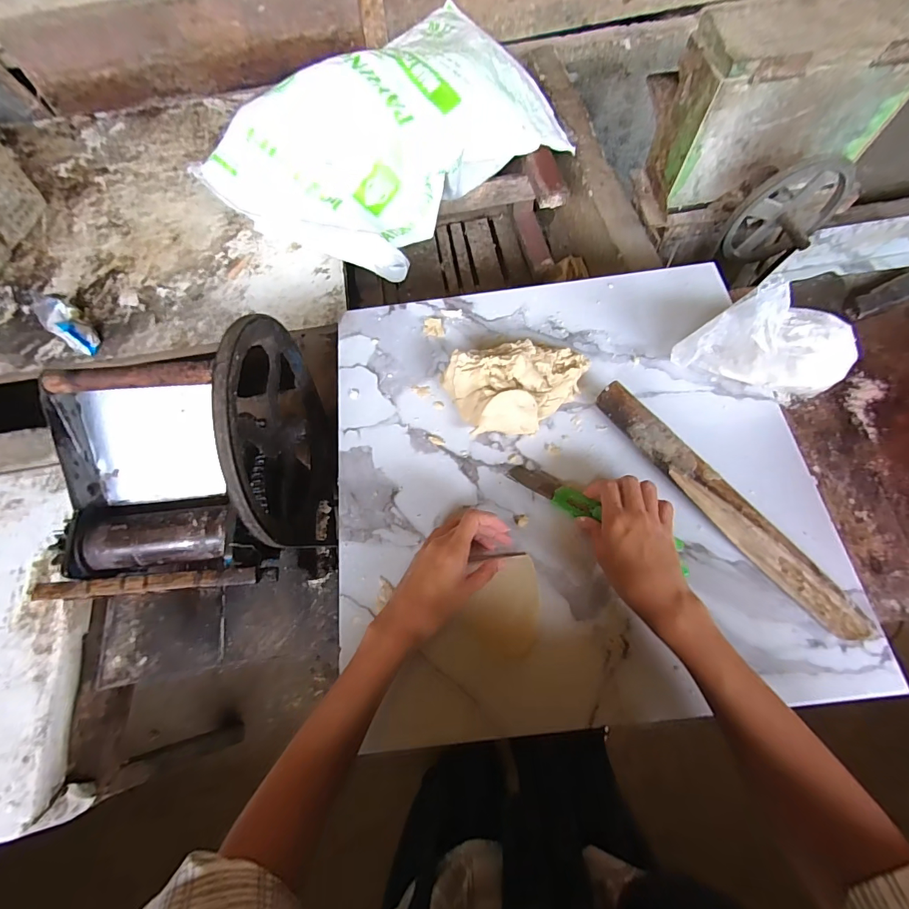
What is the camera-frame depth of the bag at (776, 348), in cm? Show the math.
Edges: (670, 359), (858, 352)
Actual size across the view ≈ 19.2 cm
Size in the image = √((858 - 670)² + (359 - 352)²) = 188 px
Focal length ≈ 430 px
Depth = focal length · actual size / size in the image = 430 · 19.2 / 188 = 43.9 cm
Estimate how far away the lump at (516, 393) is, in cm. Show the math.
Edges: (443, 387), (590, 363)
Actual size across the view ≈ 16.3 cm
Size in the image = √((590 - 443)² + (387 - 363)²) = 149 px
Depth = focal length · actual size / size in the image = 430 · 16.3 / 149 = 47.0 cm
